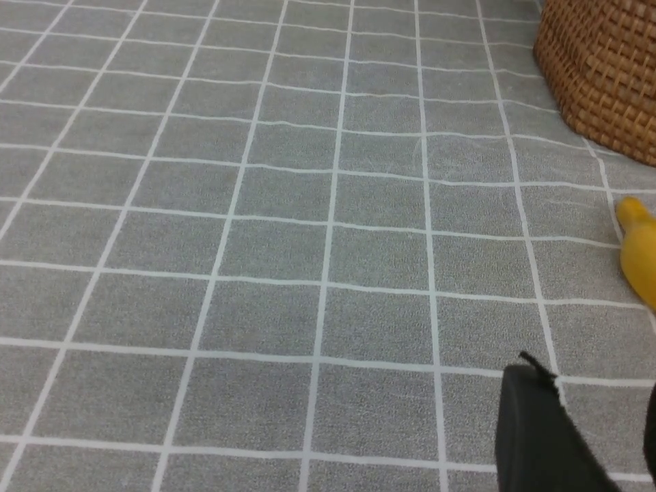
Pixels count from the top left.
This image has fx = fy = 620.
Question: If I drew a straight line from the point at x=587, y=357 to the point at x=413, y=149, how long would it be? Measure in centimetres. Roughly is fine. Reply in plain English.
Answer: Around 15 cm.

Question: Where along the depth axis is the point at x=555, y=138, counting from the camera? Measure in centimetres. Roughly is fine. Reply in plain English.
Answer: It's 35 cm away.

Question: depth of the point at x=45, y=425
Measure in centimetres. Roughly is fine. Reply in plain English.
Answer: Somewhere near 21 cm.

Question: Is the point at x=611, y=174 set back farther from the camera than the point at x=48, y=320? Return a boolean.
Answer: True

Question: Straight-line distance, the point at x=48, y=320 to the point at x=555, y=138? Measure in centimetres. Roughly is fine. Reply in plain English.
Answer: Around 27 cm.

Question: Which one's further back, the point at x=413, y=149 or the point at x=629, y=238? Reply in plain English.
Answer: The point at x=413, y=149 is the more distant one.

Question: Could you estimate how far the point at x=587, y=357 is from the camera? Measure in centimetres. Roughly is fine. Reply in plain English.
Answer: Around 24 cm.

